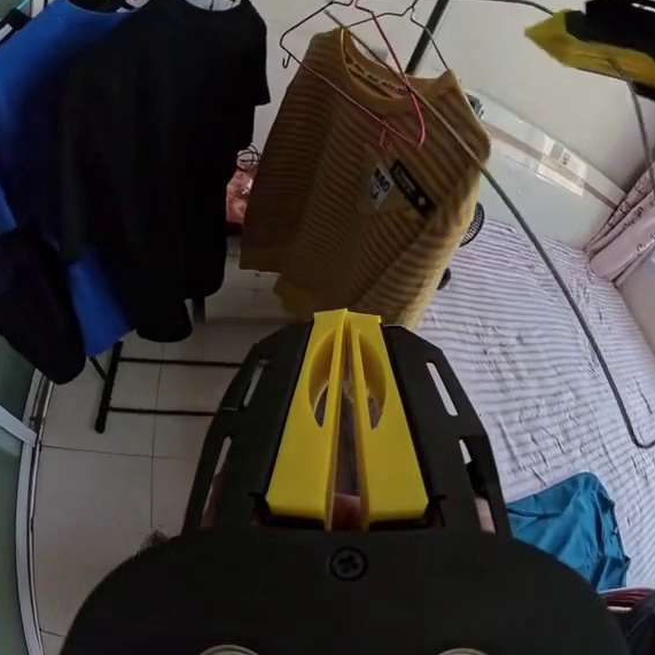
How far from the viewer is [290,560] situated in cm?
4.9

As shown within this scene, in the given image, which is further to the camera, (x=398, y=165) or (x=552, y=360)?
(x=552, y=360)

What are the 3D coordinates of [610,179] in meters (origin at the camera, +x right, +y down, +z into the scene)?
(2.320, -1.191, 1.857)

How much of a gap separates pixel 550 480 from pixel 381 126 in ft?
4.236

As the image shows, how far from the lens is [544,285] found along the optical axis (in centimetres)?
174.1

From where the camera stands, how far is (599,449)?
3.716 ft

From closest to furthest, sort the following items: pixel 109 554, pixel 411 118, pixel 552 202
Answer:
pixel 411 118
pixel 109 554
pixel 552 202

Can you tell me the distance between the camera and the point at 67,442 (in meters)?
1.200

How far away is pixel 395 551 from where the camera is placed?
1.96 inches

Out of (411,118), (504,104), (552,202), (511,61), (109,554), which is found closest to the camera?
(411,118)

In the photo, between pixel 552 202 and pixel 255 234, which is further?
pixel 552 202

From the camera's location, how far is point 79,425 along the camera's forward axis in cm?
126.9

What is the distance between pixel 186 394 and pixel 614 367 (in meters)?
2.498

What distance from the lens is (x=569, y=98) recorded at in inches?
53.48

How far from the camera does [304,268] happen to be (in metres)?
0.895

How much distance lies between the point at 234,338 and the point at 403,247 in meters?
1.435

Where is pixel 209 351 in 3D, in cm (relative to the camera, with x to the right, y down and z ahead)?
(-65.6, 13.6, 173.7)

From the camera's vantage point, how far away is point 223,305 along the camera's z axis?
68.70 inches

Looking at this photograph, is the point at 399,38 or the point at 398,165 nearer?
the point at 398,165

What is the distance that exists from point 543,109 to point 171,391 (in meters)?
2.672

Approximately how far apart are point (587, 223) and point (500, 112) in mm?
1475

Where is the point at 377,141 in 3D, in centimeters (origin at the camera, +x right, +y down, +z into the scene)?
(9.7, -36.0, 56.5)

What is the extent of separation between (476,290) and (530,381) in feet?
1.632
